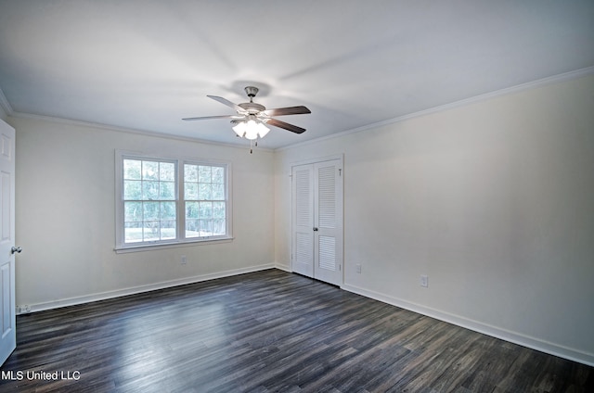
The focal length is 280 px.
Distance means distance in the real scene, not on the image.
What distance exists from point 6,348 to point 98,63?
262 centimetres

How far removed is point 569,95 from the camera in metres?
2.52

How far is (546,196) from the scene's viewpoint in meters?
2.63

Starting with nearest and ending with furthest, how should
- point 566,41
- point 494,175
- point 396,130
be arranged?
point 566,41, point 494,175, point 396,130

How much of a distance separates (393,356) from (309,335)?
839 millimetres

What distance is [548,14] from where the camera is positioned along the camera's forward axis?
171 cm

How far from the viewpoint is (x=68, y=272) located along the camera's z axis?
3.79 meters

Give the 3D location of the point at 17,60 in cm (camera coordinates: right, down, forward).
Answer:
(-220, -107, 222)

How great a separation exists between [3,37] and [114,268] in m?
3.16

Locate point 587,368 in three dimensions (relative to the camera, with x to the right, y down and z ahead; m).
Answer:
(2.43, 1.44, 2.36)

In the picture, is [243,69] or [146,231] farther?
[146,231]

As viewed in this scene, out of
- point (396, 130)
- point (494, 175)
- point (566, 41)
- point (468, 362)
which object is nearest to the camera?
point (566, 41)

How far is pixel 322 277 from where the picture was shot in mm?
4914

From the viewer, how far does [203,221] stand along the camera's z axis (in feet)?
16.7

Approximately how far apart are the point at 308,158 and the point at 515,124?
3.07m

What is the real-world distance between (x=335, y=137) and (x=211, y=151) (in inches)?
88.9

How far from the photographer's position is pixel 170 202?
470 cm

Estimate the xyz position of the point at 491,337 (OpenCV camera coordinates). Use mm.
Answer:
(1995, 1452, 2893)

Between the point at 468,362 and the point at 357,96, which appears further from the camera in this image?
the point at 357,96

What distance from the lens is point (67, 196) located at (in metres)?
3.81

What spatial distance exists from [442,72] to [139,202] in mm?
4356

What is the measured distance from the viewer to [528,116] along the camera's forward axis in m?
2.74

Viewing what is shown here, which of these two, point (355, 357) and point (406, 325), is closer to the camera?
point (355, 357)
